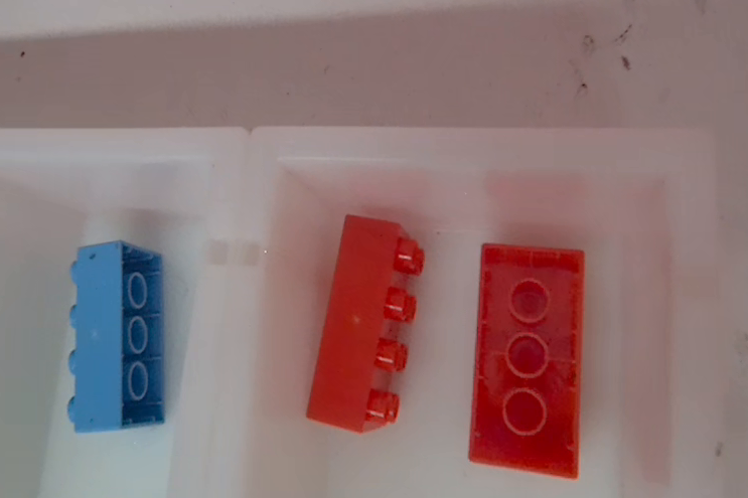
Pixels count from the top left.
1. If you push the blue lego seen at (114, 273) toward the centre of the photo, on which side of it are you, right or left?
left
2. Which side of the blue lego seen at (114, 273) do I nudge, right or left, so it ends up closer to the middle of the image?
left
